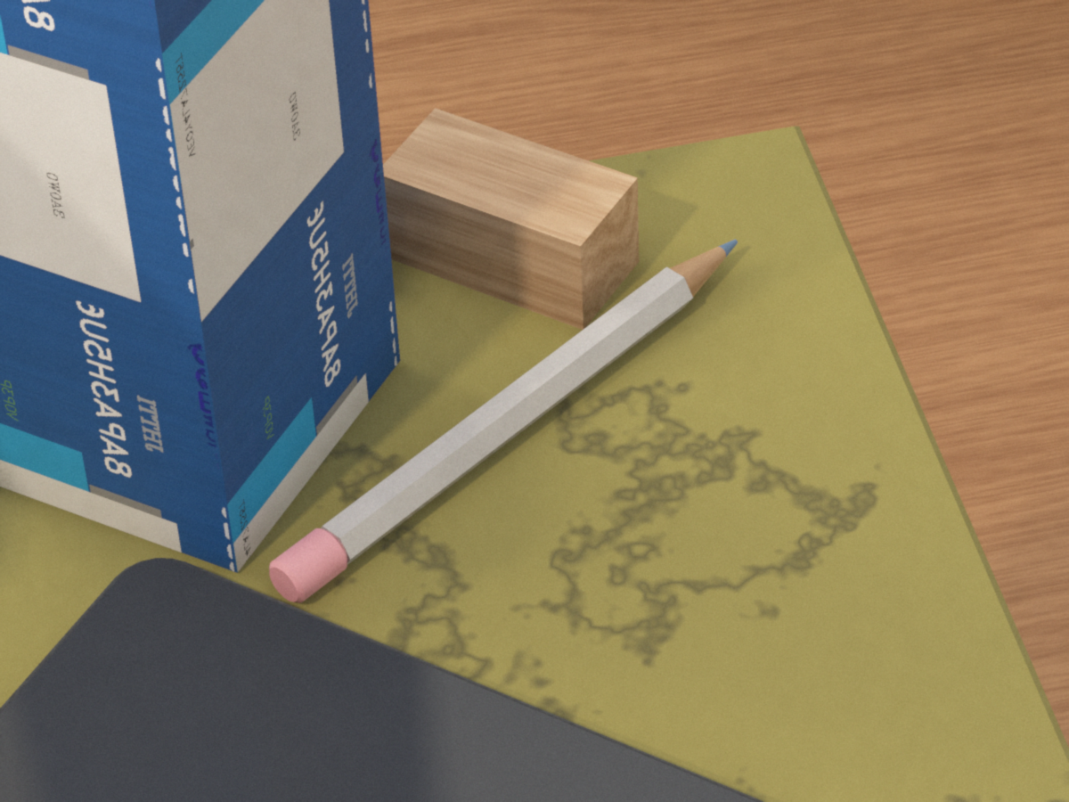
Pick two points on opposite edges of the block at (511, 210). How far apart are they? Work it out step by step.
True size ≈ 3.7 cm
Edge pixels: (482, 291), (536, 143)
Apparent size = sqrt((536 - 482)^2 + (291 - 143)^2) = 158 px
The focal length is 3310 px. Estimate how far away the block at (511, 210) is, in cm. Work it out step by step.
Depth = focal length * true size / apparent size = 3310 * 3.7 / 158 = 77.5 cm
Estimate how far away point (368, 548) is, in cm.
71.1
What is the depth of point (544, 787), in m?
0.65
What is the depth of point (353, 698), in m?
0.67
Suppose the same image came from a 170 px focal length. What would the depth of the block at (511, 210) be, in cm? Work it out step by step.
Depth = focal length * true size / apparent size = 170 * 3.7 / 158 = 4.0 cm
